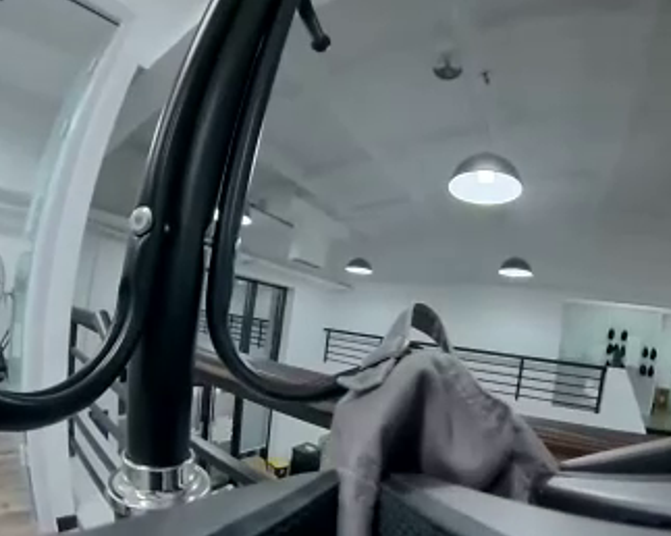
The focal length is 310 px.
Less than 8.3cm between the lens and pixel <138, 296>?
No.
Please tell me the depth of pixel <233, 412> as seen from the camera.
557.3cm.
How far back from the lens is pixel <181, 185>?
13.4cm.
